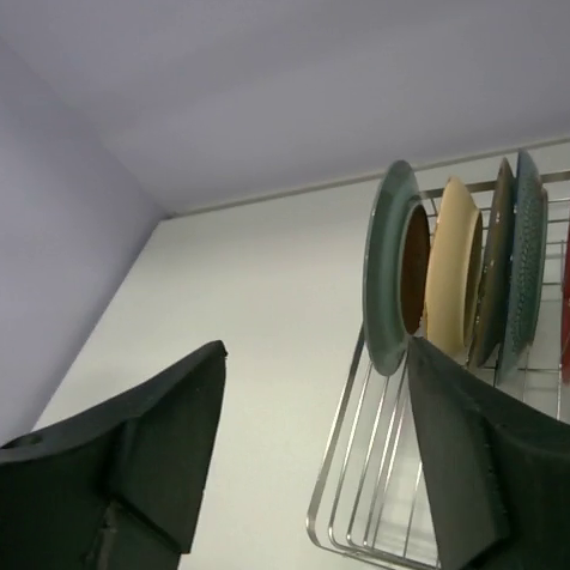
The rack at <361, 475> is the target; the vertical direction the blue-grey plate at <387, 271> needs to travel in the image is down.
Keeping the gripper fixed, to line up with it the rack at <361, 475> would have to be pushed in this view to the left.
As seen in the photo, from the blue-grey plate at <387, 271> the gripper is off to the left.
